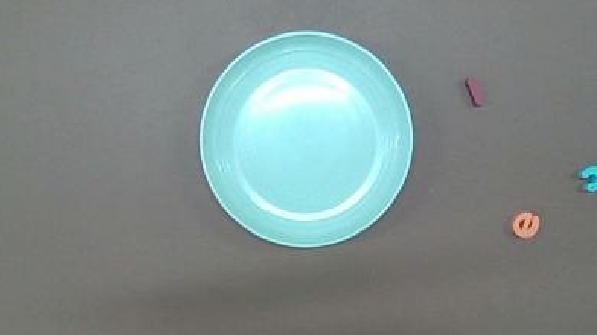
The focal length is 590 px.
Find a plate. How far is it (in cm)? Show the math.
Position in the image: (306, 130)
Edges: (306, 32), (306, 247)
Apparent size = 247 − 32 = 215 px
Actual size ≈ 19.7 cm
Distance from the camera = focal length × actual size ÷ apparent size = 590 × 19.7 ÷ 215 = 54.1 cm
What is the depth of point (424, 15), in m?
0.55
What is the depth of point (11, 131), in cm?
56.3
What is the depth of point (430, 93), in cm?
56.4
